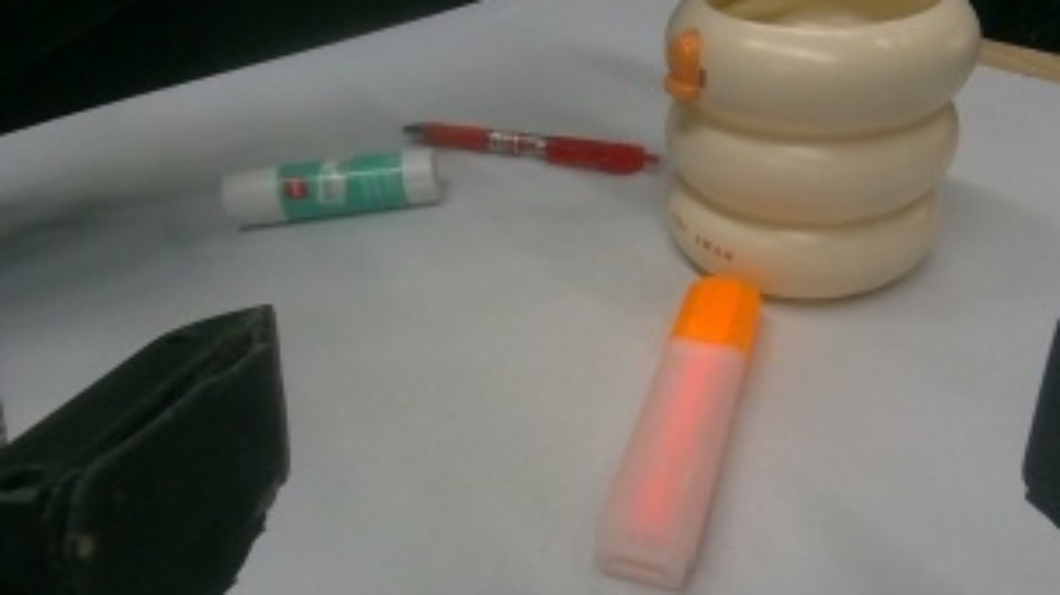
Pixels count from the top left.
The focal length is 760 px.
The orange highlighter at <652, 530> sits 19 centimeters from the camera.
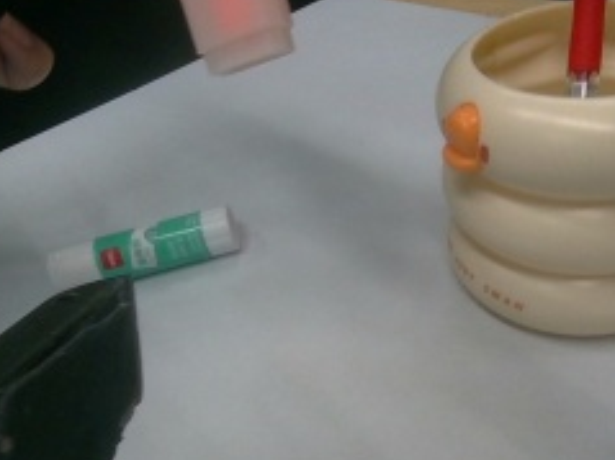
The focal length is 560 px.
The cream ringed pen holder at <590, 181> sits 16 centimeters from the camera.
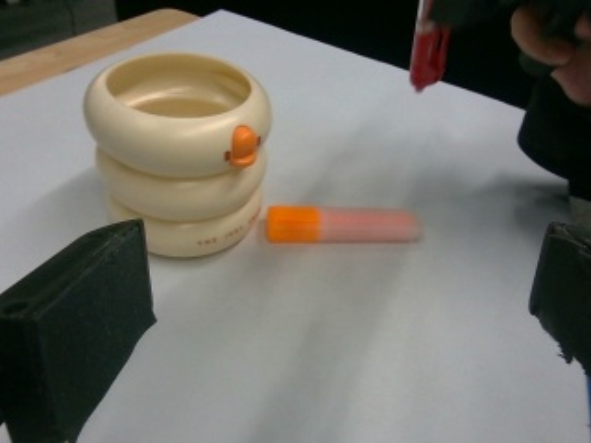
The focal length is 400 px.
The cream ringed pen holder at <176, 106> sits 27 centimeters from the camera.
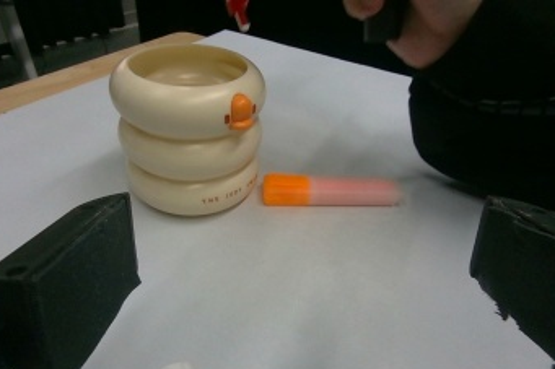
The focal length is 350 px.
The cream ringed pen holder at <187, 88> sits 20 centimeters from the camera.
